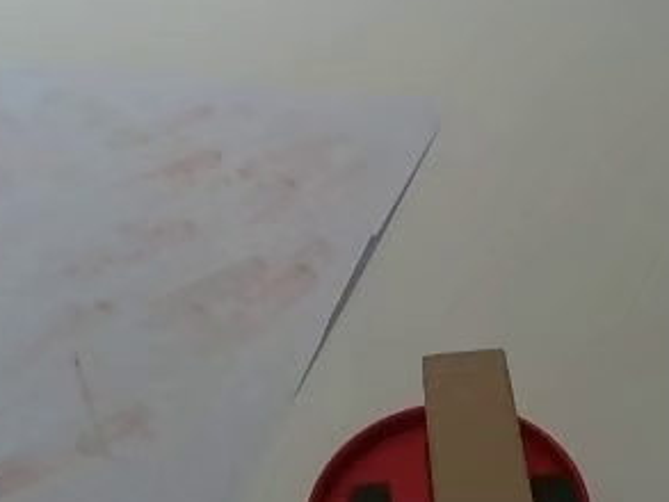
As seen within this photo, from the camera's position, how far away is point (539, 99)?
13.54 inches

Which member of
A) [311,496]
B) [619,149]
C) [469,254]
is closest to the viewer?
[311,496]

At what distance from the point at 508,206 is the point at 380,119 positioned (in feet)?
0.239

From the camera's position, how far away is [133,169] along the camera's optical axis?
345 millimetres

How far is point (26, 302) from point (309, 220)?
9.4cm

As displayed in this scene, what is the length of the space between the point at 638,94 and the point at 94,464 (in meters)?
0.234

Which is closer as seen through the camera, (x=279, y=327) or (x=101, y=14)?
(x=279, y=327)

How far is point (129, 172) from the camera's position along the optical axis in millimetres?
344

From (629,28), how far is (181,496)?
26.6 cm

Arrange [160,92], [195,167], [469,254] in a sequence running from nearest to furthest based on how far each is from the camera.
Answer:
1. [469,254]
2. [195,167]
3. [160,92]

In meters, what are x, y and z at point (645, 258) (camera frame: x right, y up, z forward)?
(0.097, -0.002, 0.272)

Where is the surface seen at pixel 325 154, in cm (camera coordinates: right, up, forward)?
(-0.2, 3.6, 33.7)

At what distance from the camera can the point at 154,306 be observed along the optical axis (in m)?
0.287

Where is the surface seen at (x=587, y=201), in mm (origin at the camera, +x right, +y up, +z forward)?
(86, 17, 297)

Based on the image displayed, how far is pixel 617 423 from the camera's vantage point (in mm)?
228

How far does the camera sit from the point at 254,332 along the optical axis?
0.273 meters

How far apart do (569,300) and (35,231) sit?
18.5 centimetres

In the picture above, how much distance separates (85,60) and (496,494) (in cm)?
31.3

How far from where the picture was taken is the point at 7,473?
245 mm

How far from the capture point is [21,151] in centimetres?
36.5

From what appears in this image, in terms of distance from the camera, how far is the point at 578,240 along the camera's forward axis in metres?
0.283

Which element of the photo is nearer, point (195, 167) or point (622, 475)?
point (622, 475)

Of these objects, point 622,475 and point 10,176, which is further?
point 10,176
